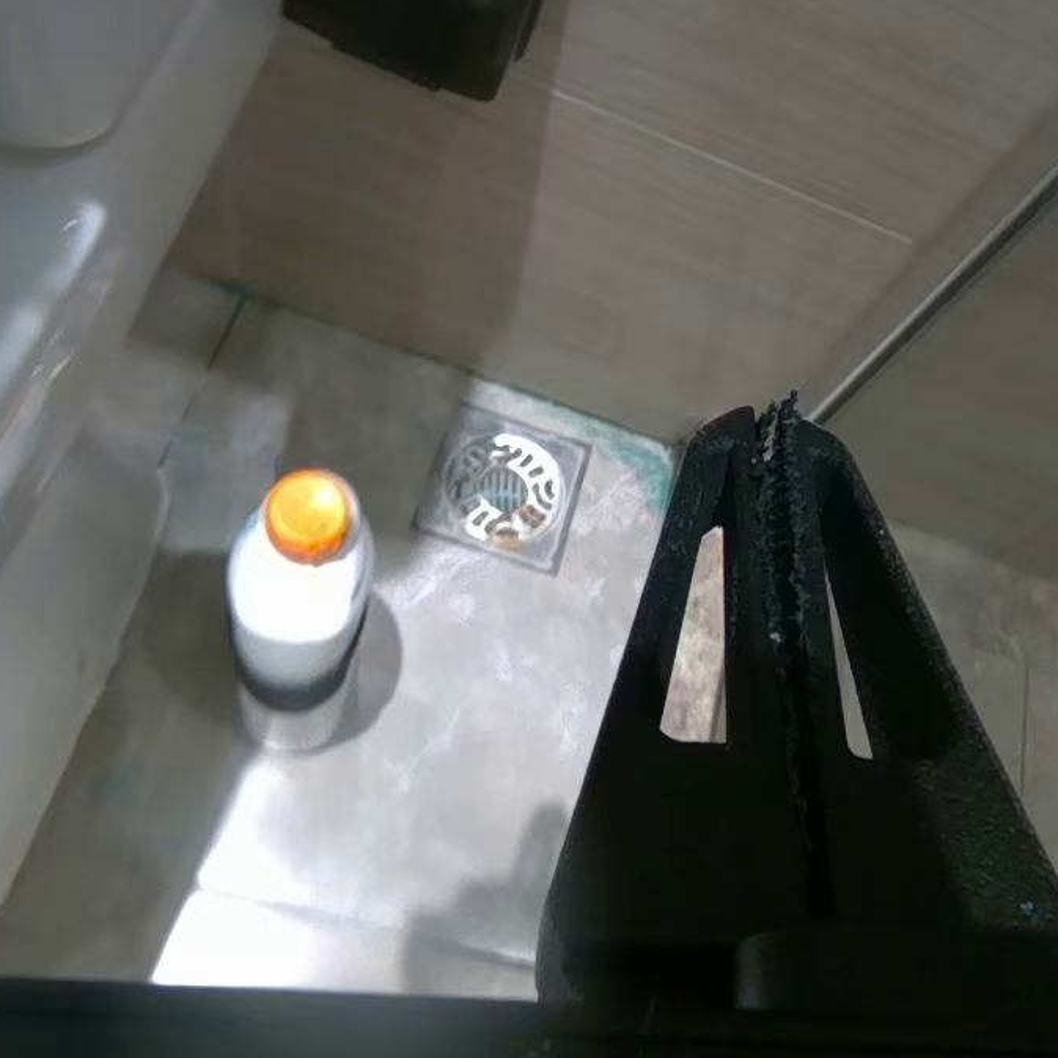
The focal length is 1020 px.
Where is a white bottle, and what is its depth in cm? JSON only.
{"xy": [301, 560], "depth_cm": 38.4}
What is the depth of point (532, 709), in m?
0.66
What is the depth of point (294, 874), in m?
0.58
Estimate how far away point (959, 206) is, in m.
0.50
